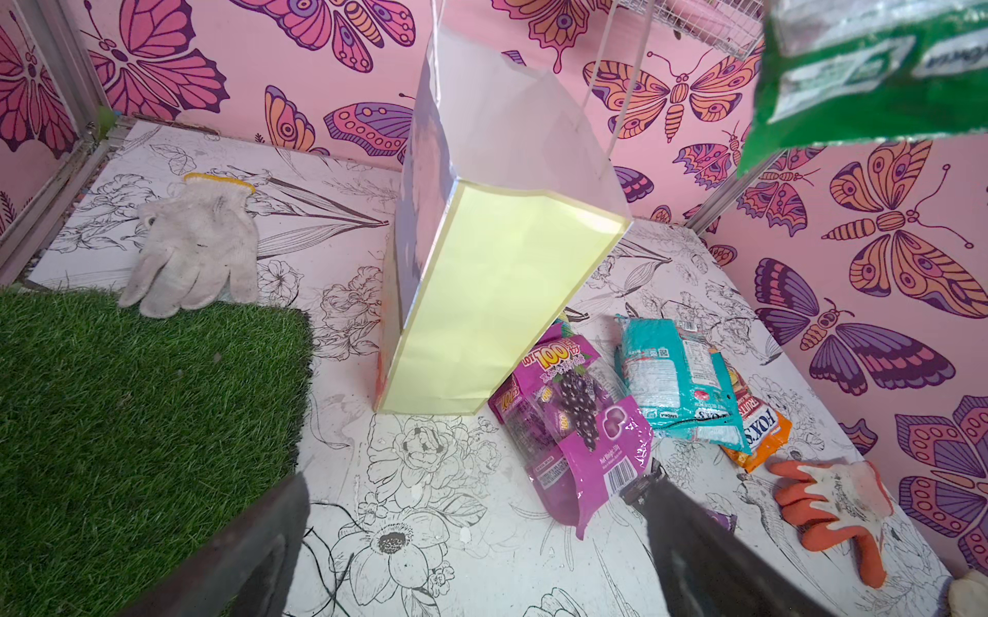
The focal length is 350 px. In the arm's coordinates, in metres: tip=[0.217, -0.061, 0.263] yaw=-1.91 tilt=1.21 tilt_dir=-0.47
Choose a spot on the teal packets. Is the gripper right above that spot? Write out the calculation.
Teal packets: at (673, 374)
Spot straight below the gripper: (367, 585)
Error right in the image ≈ 0.343 m
Error up in the image ≈ 0.205 m
Image right, in the arm's axes = (cos(yaw), sin(yaw)) = (cos(-1.91), sin(-1.91)) = (-0.333, -0.943)
Image up, in the arm's axes = (-sin(yaw), cos(yaw)) = (0.943, -0.333)
Move = error right × image right + error up × image up = 0.343 × (-0.333, -0.943) + 0.205 × (0.943, -0.333) = (0.079, -0.392) m
Target = tip + move = (0.217, -0.061) + (0.079, -0.392) = (0.296, -0.453) m
Distance to move = √(0.079² + (-0.392)²) = 0.400 m
Lined up (within 0.02 m)? 0.400 ≥ 0.02, so no
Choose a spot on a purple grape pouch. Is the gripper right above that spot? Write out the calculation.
Purple grape pouch: at (578, 422)
Spot straight below the gripper: (367, 585)
Error right in the image ≈ 0.179 m
Error up in the image ≈ 0.123 m
Image right, in the arm's axes = (cos(yaw), sin(yaw)) = (cos(-1.91), sin(-1.91)) = (-0.333, -0.943)
Image up, in the arm's axes = (-sin(yaw), cos(yaw)) = (0.943, -0.333)
Move = error right × image right + error up × image up = 0.179 × (-0.333, -0.943) + 0.123 × (0.943, -0.333) = (0.056, -0.210) m
Target = tip + move = (0.217, -0.061) + (0.056, -0.210) = (0.273, -0.271) m
Distance to move = √(0.056² + (-0.210)²) = 0.217 m
Lined up (within 0.02 m)? 0.217 ≥ 0.02, so no
